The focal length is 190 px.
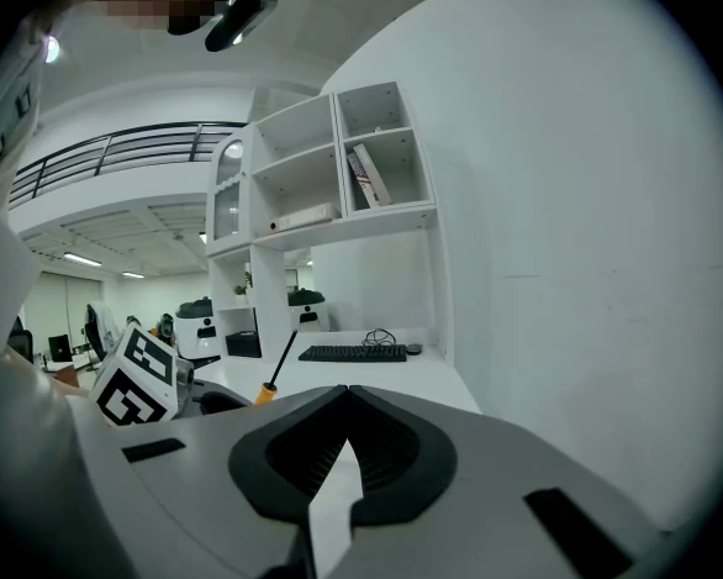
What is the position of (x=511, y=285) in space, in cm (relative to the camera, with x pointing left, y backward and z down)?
(-55.0, -58.9, -1.7)

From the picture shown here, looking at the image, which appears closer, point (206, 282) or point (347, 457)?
point (347, 457)

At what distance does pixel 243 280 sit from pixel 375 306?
84.3cm

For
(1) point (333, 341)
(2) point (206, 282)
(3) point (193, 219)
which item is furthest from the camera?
(2) point (206, 282)

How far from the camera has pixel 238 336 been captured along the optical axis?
762 mm

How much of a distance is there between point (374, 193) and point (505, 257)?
0.531 m

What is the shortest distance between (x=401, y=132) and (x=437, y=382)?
0.845 meters

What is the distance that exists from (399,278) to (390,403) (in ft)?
3.401

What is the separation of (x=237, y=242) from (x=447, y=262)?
0.801 meters

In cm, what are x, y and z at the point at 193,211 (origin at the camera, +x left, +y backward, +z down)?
(269.9, -224.8, -129.4)

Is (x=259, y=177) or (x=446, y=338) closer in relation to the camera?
(x=446, y=338)

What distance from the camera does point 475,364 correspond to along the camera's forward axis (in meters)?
0.740

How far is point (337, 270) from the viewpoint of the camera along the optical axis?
5.303 feet

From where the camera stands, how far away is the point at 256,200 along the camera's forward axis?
2.318 ft

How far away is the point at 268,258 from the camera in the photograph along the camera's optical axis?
77.7 centimetres

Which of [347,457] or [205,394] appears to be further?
[347,457]

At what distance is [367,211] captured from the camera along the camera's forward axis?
1.947 feet

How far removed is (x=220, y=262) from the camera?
0.777m

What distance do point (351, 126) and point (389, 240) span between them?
670mm

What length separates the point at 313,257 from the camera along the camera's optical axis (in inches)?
77.23

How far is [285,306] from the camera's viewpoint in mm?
874

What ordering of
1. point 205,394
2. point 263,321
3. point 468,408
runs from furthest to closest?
1. point 263,321
2. point 468,408
3. point 205,394

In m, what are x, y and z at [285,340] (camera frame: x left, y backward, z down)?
(0.363, -0.834, 0.242)
